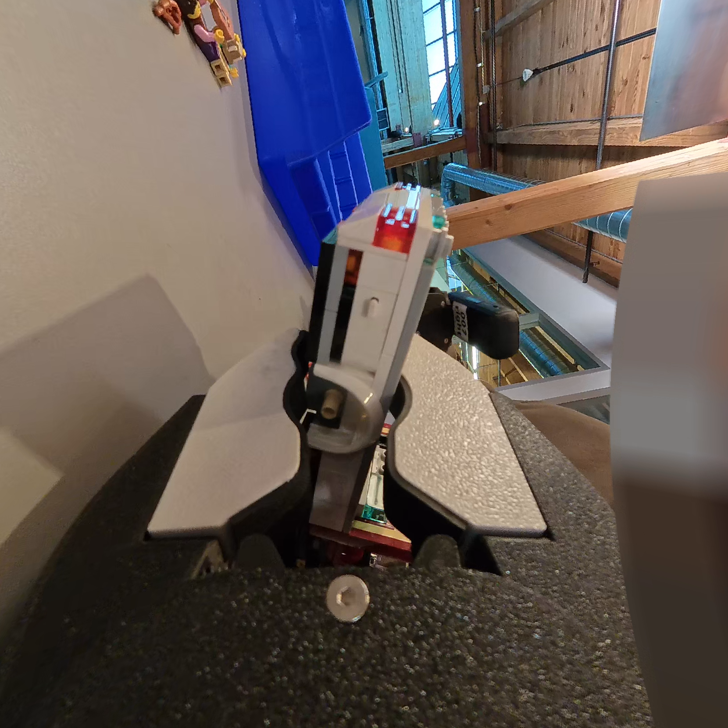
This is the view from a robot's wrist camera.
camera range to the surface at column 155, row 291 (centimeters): 12
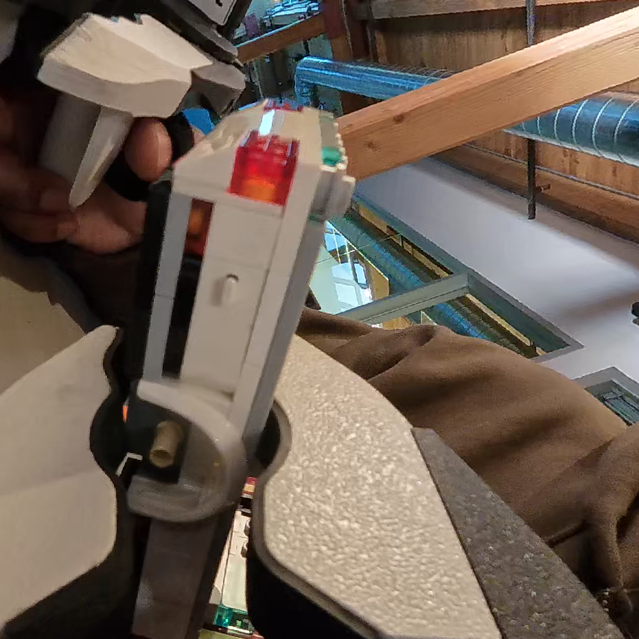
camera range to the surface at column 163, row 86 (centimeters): 16
